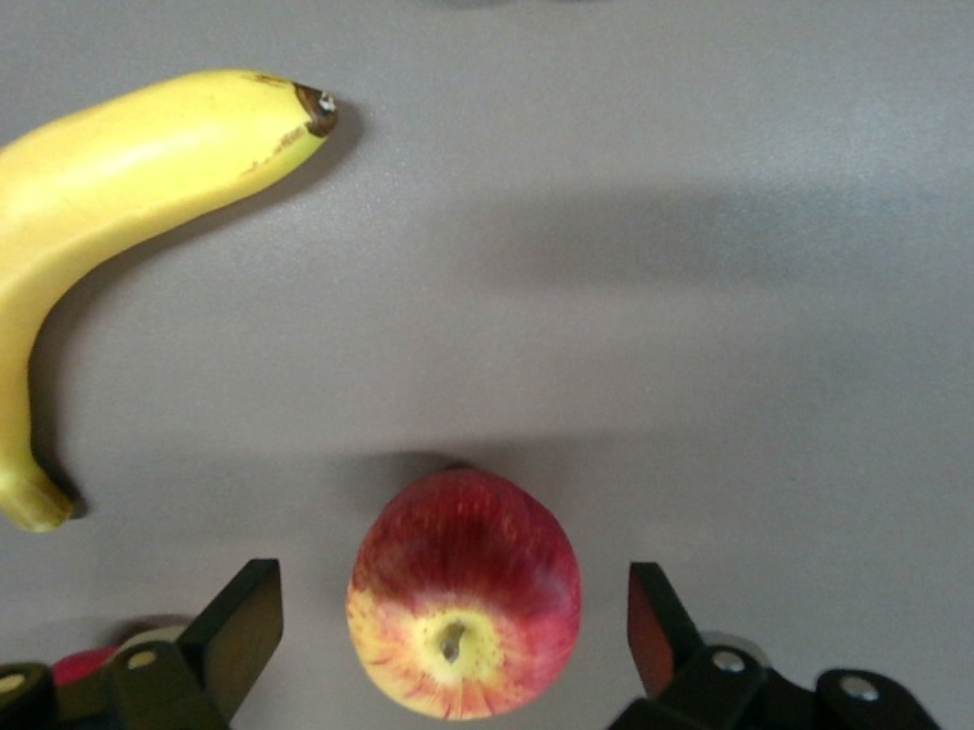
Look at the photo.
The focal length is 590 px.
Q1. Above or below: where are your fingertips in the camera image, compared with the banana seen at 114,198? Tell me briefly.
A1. The fingertips appear below the banana seen at 114,198 in the camera image.

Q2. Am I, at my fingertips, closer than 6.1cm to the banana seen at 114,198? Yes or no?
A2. No

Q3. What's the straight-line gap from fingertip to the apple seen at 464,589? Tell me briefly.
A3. Measured at the fingertips, my distance to the apple seen at 464,589 is 0.3cm.

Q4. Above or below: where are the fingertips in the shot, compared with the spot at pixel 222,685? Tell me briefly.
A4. The fingertips appear above the spot at pixel 222,685 in the shot.

